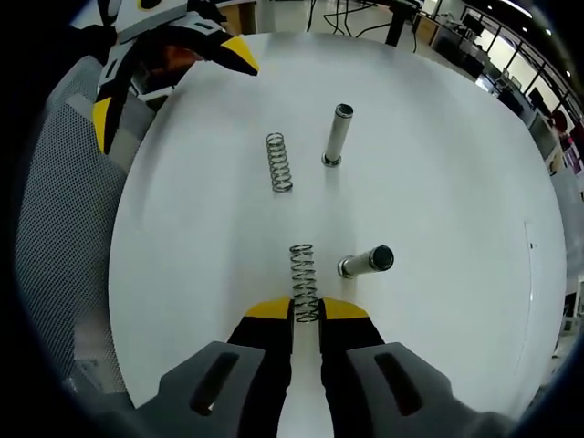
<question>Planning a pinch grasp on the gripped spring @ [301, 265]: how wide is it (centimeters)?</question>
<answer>The gripped spring @ [301, 265]: about 1.5 cm.</answer>
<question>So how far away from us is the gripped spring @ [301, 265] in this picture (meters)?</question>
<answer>0.129 m or so.</answer>
